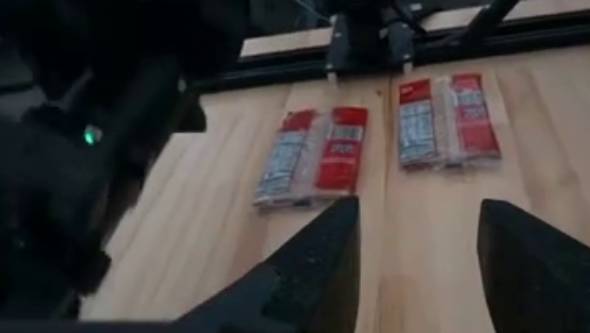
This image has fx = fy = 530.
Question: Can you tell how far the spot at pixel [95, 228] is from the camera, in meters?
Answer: I'd estimate 0.246 metres.

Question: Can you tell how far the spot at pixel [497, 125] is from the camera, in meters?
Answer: I'd estimate 0.563 metres.

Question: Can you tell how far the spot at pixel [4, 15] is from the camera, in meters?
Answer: I'd estimate 0.249 metres.

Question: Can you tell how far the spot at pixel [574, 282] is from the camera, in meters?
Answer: I'd estimate 0.066 metres.

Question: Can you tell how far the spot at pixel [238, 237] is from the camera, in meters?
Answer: I'd estimate 0.528 metres.

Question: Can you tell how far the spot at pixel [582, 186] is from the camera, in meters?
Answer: I'd estimate 0.458 metres.

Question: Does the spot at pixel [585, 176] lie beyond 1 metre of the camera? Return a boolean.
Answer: False

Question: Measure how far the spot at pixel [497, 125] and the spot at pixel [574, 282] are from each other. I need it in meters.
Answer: Best guess: 0.535 metres.

